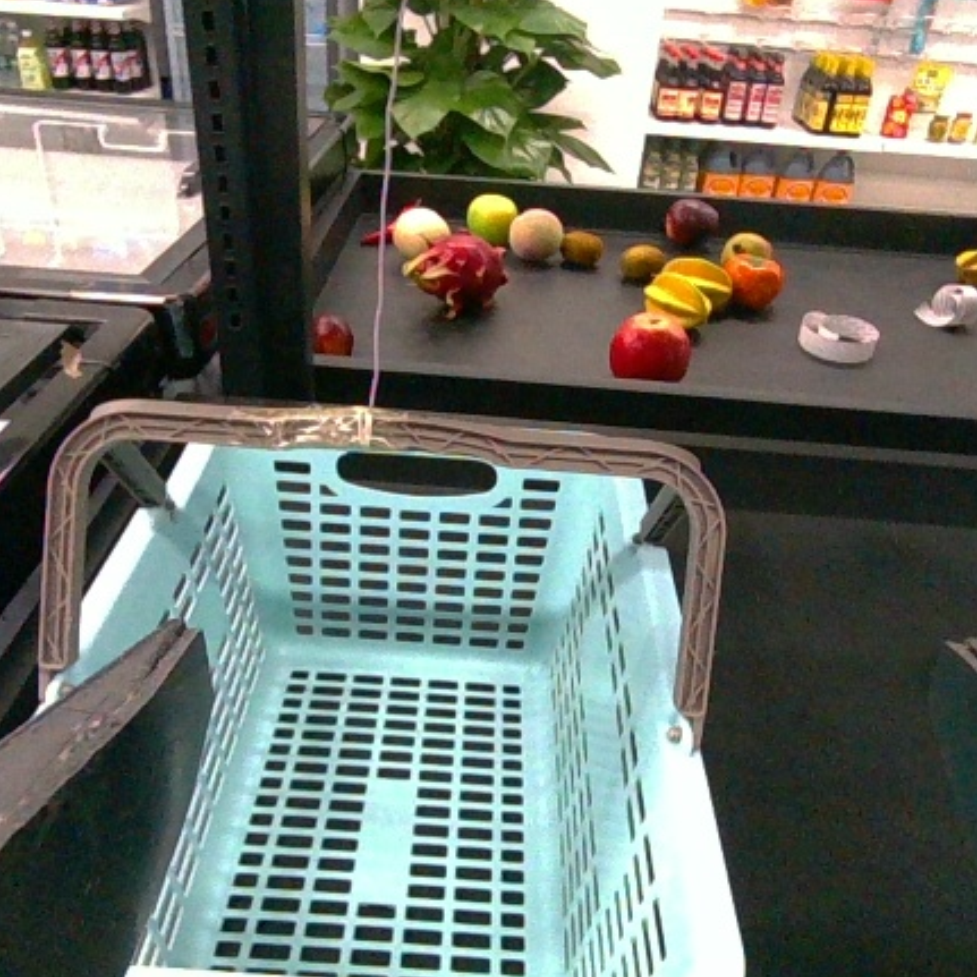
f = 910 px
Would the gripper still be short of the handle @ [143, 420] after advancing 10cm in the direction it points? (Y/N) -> Y
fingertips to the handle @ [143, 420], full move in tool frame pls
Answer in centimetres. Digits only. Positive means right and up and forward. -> (-15.1, -9.7, 26.3)
